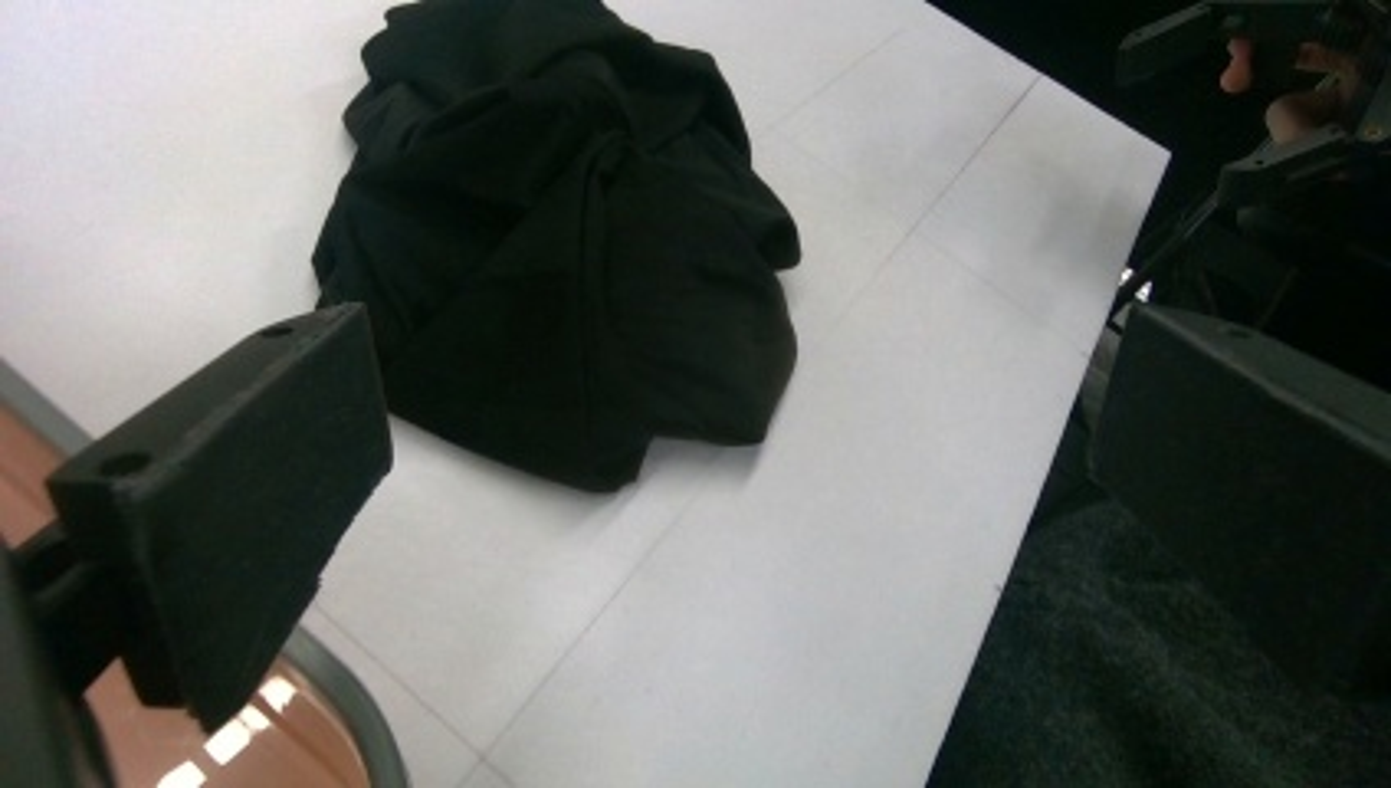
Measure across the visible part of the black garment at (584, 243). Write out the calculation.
Actual size ≈ 15.0 cm
Edges: (339, 191), (775, 284)
Size in pixels = sqrt((775 - 339)^2 + (284 - 191)^2) = 446 px
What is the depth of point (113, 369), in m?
0.207
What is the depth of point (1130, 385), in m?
0.084
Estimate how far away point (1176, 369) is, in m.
0.078
